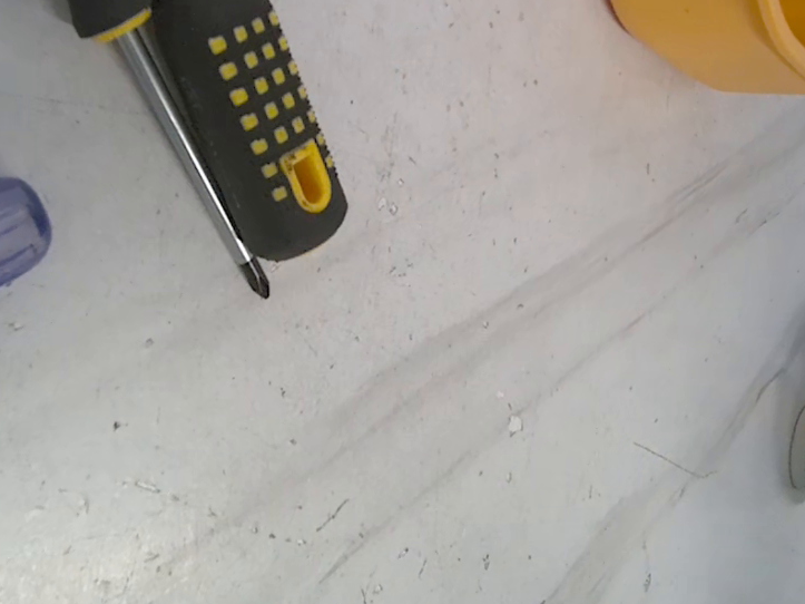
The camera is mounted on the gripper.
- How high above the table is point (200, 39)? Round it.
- 2 cm
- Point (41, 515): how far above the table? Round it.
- 0 cm
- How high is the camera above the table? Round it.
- 16 cm
